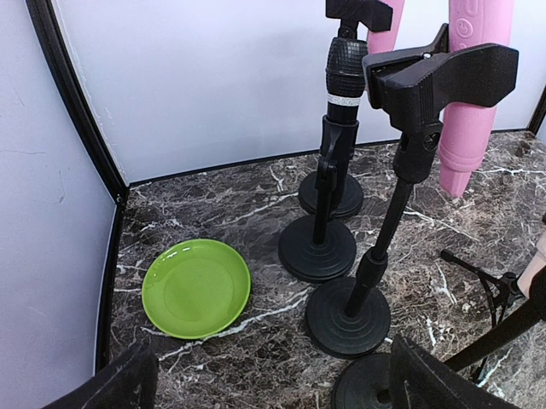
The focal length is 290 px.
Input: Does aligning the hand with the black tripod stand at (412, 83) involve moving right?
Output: Yes
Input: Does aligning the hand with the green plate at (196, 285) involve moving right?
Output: No
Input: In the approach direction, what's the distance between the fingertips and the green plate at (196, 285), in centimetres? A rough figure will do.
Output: Estimated 24 cm.
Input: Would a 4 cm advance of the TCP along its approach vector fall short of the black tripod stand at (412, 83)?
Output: Yes
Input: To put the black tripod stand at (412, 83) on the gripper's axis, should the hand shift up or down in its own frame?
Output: Move up.
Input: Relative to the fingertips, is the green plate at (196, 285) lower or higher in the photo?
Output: The green plate at (196, 285) is higher in the photo.
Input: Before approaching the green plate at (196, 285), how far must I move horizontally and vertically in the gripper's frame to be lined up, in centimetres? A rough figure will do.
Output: Go 10 cm left and 17 cm down.
